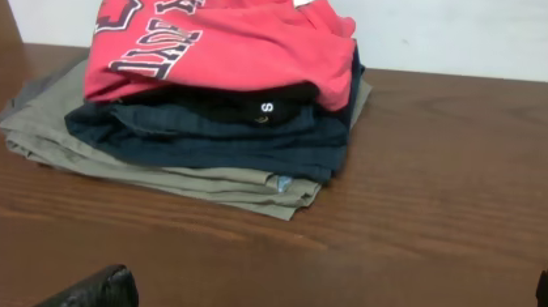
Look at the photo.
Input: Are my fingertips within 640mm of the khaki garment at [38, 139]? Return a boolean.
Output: true
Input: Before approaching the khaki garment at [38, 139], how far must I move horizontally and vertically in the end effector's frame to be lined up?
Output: left 268mm / down 96mm
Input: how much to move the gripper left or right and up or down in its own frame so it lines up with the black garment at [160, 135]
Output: left 147mm / down 81mm
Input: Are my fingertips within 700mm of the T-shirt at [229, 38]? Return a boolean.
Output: true
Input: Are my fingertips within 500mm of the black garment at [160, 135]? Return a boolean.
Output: true
